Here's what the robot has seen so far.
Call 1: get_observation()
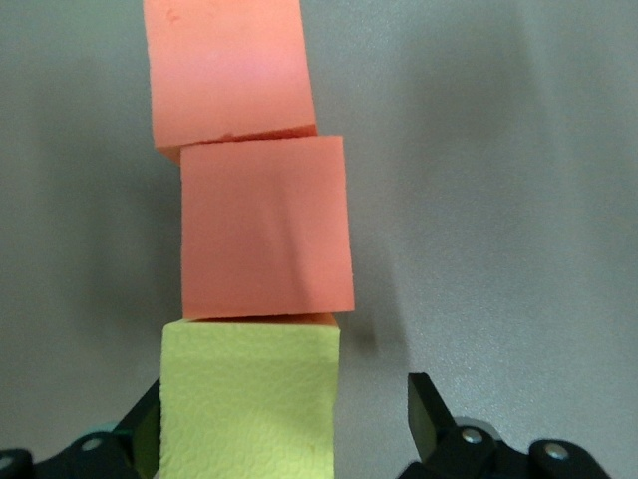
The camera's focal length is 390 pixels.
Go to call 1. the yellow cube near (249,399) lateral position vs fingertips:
left 1.2 cm
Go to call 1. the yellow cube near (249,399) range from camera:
12.1 cm
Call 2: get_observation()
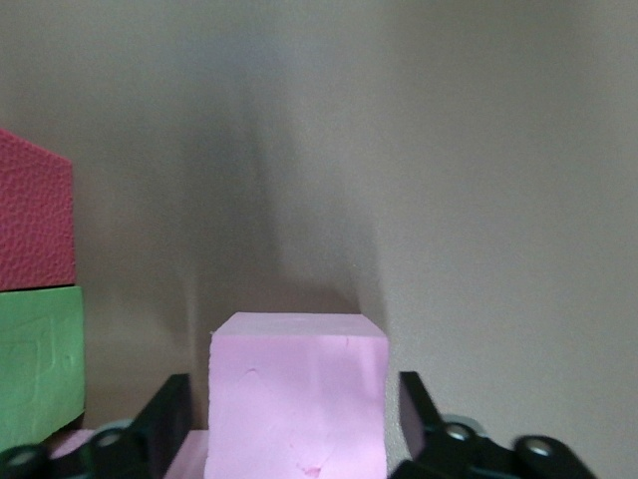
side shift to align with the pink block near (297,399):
right 0.3 cm
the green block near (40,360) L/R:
left
